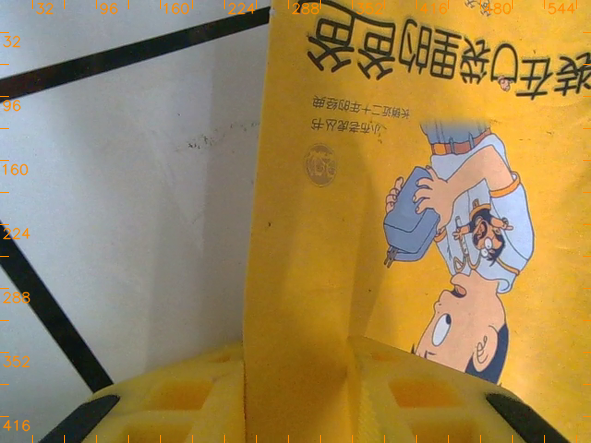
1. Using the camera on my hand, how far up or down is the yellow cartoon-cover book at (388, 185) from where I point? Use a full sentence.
In the gripper frame, the vertical correction needed to align with the yellow cartoon-cover book at (388, 185) is 40 millimetres up.
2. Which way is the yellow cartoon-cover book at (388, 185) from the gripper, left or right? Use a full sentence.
Horizontally, the yellow cartoon-cover book at (388, 185) is offset from the gripper to the right.
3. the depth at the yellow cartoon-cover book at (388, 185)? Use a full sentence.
The distance from the camera to the yellow cartoon-cover book at (388, 185) is 93 millimetres.
